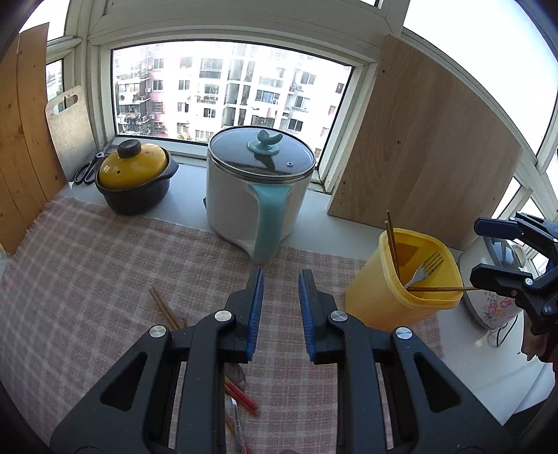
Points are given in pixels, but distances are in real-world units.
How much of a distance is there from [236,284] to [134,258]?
0.176 metres

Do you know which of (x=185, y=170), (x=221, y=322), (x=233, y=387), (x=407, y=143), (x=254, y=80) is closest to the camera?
(x=221, y=322)

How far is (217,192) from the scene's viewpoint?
0.300 m

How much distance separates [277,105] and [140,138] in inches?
15.94

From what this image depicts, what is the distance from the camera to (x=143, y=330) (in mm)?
221

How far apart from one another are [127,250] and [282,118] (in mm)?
434

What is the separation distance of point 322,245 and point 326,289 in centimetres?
9.6

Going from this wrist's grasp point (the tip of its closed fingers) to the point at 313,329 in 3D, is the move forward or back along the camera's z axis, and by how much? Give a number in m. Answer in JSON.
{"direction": "back", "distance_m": 0.057}

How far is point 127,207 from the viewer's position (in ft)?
1.063

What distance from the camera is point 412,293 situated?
302mm

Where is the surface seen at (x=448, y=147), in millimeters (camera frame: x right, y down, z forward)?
(374, -162, 348)

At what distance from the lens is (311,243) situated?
15.89 inches

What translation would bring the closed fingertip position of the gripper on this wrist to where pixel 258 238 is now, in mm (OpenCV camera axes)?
(-26, -13, 140)

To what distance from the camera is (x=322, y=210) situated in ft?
1.584

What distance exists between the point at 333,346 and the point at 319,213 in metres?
0.417

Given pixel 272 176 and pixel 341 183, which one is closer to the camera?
pixel 272 176

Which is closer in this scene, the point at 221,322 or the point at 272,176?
the point at 221,322

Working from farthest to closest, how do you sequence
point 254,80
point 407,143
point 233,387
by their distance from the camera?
1. point 254,80
2. point 407,143
3. point 233,387

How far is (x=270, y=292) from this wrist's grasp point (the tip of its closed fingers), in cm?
19.8

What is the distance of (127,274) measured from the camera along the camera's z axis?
0.268m

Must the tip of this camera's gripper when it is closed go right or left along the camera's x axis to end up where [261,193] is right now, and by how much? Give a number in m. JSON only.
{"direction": "left", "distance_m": 0.022}

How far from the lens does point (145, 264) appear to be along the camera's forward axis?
11.41 inches

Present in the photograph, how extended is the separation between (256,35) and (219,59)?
114 mm

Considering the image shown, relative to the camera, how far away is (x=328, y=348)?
66 millimetres

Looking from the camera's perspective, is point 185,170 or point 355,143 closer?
point 355,143

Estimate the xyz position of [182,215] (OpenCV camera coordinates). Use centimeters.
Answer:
(-18.5, -1.0, 37.9)

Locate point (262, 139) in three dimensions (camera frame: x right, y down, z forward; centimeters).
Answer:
(-2.5, -11.8, 30.0)
